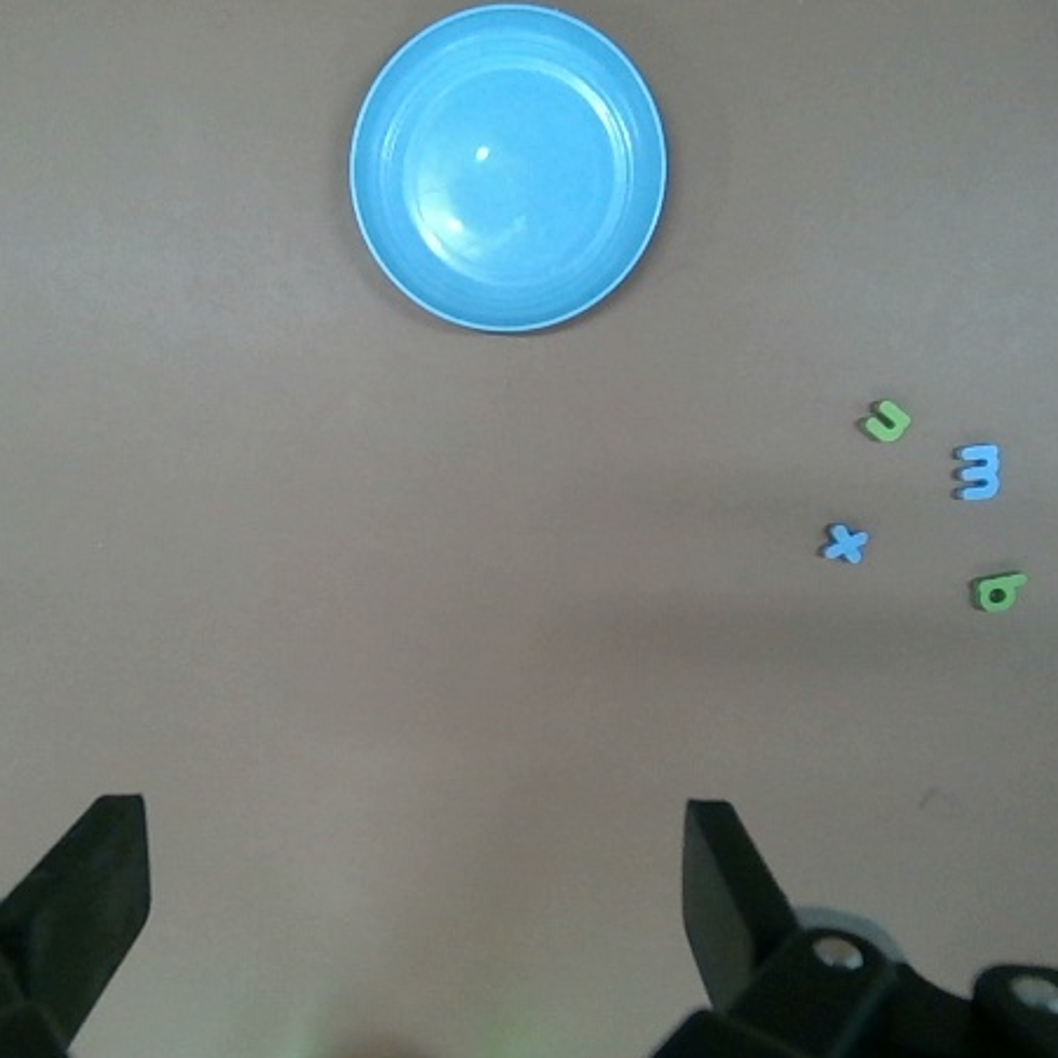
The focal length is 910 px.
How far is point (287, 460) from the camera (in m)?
0.63
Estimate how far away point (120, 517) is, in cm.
64.2
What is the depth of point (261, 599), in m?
0.65
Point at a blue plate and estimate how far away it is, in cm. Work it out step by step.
Pixel: (510, 165)
Edges: (507, 3), (507, 331)
Size in the image = 331 - 3 = 328 px
Actual size ≈ 20.0 cm
Distance from the camera = focal length × actual size / size in the image = 910 × 20.0 / 328 = 55.5 cm
